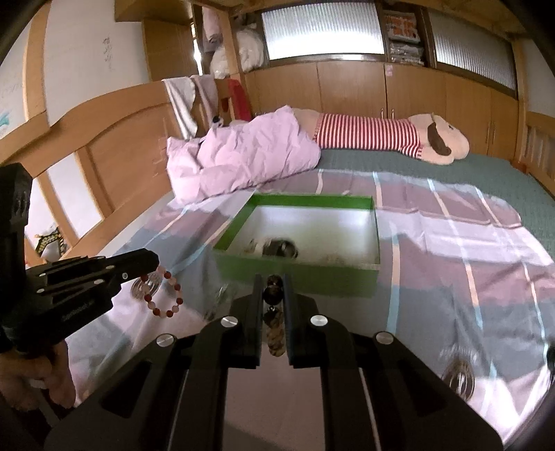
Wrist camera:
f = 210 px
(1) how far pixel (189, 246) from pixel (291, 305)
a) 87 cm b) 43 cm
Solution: b
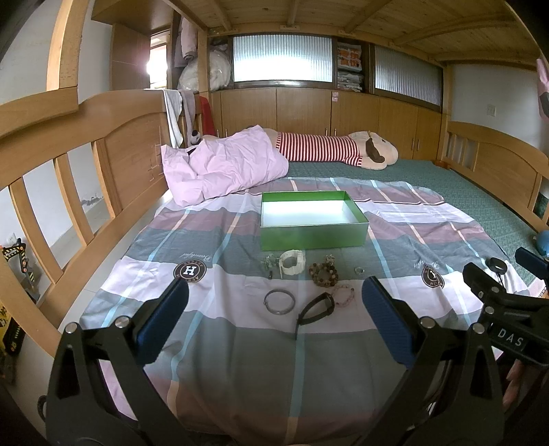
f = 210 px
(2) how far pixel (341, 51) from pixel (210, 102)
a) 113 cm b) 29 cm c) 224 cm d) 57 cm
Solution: a
